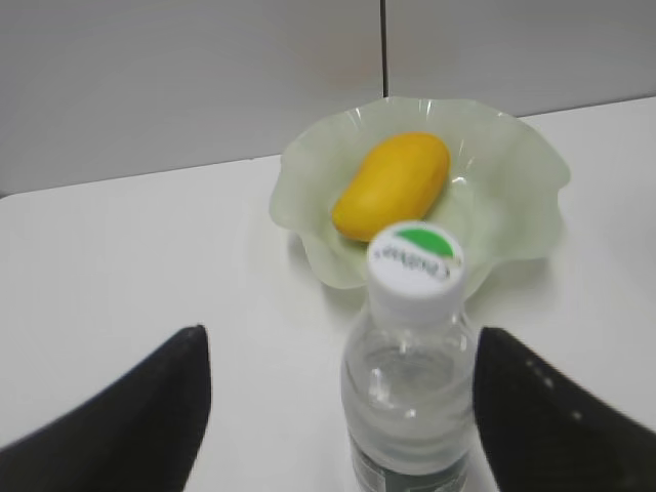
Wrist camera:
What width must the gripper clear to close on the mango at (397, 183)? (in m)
0.059
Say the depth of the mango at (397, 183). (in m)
0.363
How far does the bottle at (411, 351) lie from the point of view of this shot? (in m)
0.184
